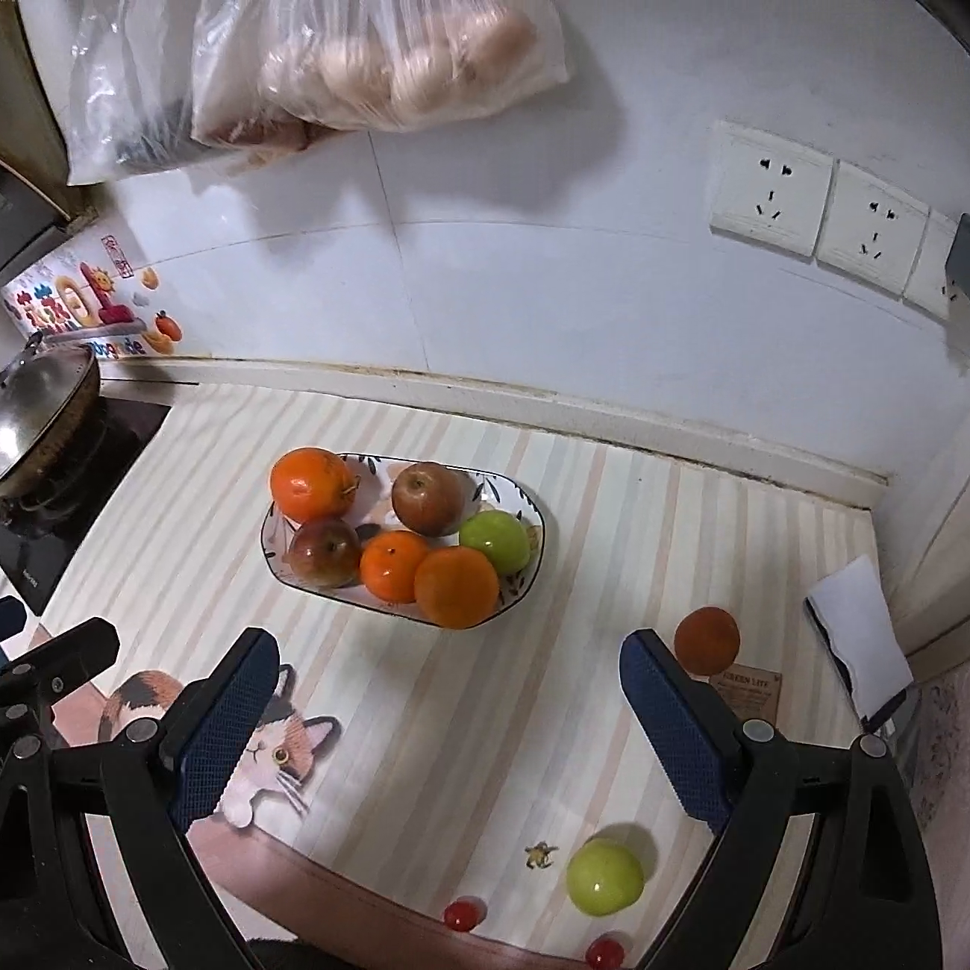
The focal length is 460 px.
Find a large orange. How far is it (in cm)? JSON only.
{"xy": [457, 587], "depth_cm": 32.3}
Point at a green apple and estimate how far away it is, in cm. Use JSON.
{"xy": [498, 533], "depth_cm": 35.6}
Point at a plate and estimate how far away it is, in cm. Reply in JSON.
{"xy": [494, 489], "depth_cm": 42.3}
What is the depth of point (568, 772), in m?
0.29
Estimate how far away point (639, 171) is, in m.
0.23
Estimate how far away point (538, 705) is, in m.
0.33
